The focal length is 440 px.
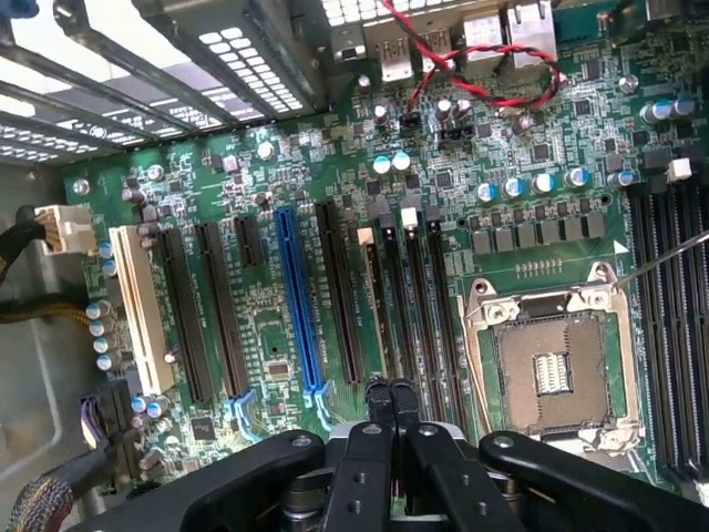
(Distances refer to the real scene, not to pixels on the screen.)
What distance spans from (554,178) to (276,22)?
0.142 m

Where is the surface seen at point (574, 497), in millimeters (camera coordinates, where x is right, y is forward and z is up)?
(44, 86, -45)

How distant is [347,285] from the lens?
0.700 feet

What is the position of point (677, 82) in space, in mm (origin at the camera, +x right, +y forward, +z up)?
(145, 194, 85)

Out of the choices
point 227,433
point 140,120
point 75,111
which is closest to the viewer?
point 75,111

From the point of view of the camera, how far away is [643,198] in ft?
0.638

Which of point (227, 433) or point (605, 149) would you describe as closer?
point (605, 149)

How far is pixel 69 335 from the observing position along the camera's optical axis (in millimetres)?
222

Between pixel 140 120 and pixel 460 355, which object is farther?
pixel 460 355

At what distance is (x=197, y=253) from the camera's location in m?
0.223

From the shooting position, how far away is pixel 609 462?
20.7 centimetres

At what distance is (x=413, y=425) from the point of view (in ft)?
0.395

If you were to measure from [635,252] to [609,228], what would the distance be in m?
0.016

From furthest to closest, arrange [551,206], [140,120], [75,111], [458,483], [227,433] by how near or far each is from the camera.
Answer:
[227,433] → [551,206] → [140,120] → [75,111] → [458,483]

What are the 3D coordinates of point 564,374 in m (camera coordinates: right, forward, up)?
(0.102, 0.211, -0.050)

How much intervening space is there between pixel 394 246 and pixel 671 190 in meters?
0.125

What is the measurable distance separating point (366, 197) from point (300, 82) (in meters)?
0.063

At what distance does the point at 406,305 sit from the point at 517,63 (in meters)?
0.114

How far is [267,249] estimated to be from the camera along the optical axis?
0.220m

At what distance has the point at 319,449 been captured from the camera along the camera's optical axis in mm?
101

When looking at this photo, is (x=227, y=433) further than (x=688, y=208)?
Yes

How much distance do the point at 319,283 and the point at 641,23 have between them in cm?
17.7

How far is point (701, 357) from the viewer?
0.653ft
